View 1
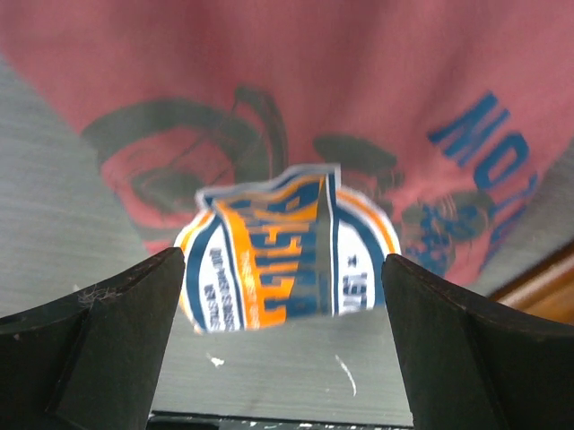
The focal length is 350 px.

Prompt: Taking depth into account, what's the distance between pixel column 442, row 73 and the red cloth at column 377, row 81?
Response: 2.2 centimetres

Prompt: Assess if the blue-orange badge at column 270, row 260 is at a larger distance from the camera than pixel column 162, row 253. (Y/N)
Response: Y

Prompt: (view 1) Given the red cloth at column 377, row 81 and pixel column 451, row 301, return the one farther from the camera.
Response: the red cloth at column 377, row 81

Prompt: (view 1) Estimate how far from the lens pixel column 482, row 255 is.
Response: 18.7 centimetres

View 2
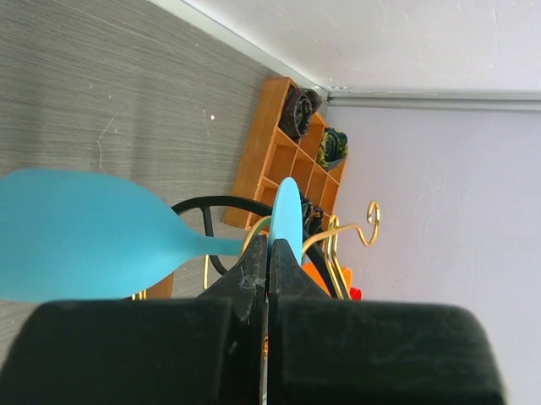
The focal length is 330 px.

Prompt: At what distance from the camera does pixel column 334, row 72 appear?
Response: 64.7 centimetres

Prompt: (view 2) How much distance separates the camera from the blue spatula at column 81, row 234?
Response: 16.1 centimetres

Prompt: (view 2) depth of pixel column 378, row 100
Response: 76.9 centimetres

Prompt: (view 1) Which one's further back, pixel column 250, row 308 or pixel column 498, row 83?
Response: pixel column 250, row 308

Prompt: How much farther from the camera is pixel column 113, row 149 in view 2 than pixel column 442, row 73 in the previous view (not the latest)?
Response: 24.4 centimetres

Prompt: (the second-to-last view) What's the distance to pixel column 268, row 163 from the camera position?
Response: 13.4 centimetres

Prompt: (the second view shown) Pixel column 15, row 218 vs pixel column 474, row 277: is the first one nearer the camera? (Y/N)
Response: Y

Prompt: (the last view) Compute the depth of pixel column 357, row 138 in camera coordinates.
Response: 81.6 centimetres

